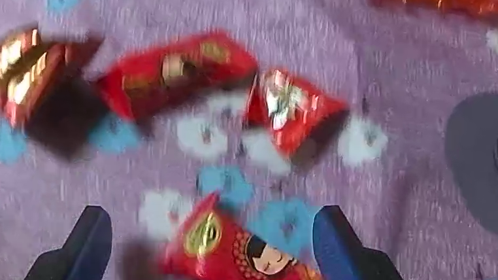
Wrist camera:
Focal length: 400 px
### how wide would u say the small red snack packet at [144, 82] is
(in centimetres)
2.4 centimetres.

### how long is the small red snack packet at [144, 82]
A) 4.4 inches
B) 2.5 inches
B)

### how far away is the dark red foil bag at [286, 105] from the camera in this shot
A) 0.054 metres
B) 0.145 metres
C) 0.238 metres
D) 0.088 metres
B)

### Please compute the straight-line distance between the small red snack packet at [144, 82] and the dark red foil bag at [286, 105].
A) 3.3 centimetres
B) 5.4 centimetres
B)

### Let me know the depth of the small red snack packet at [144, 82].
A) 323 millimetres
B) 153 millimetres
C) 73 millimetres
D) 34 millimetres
B)

